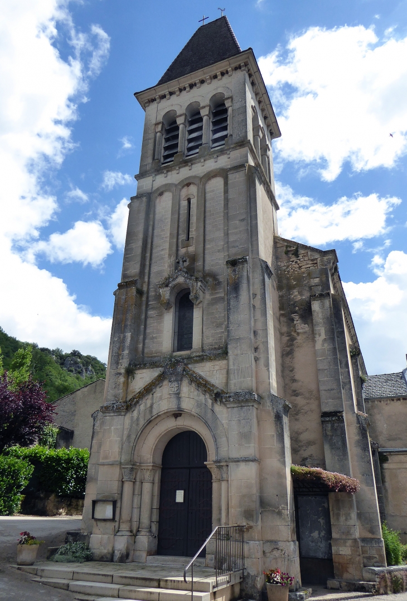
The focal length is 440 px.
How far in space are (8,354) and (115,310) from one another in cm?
3556

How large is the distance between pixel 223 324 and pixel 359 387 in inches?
326

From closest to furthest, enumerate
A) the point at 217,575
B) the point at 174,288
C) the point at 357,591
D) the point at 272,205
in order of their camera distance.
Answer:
1. the point at 217,575
2. the point at 357,591
3. the point at 174,288
4. the point at 272,205

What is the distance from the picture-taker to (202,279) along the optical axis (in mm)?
14281

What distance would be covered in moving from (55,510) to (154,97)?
19.0m

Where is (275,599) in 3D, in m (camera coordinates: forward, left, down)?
(9.22, -1.50, 6.23)

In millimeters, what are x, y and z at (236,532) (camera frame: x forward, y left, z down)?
(10445, -786, 5474)

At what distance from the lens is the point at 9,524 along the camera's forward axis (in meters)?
14.6

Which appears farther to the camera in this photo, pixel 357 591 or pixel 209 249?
pixel 209 249

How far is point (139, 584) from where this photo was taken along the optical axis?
357 inches

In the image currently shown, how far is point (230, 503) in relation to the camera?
10.9 meters

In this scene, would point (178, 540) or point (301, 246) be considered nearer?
point (178, 540)

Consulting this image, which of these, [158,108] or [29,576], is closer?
[29,576]

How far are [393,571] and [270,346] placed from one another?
661 centimetres

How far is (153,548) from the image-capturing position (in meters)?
11.9

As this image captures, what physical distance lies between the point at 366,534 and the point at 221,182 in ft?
39.4

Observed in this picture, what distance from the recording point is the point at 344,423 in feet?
42.0

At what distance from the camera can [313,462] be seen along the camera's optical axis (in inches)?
507

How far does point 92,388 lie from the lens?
27.3 metres

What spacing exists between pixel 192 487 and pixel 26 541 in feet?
14.3

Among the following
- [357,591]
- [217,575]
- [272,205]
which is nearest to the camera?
[217,575]

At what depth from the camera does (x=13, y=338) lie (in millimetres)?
53844

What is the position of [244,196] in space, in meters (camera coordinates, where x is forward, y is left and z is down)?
(14.95, -1.39, -3.50)
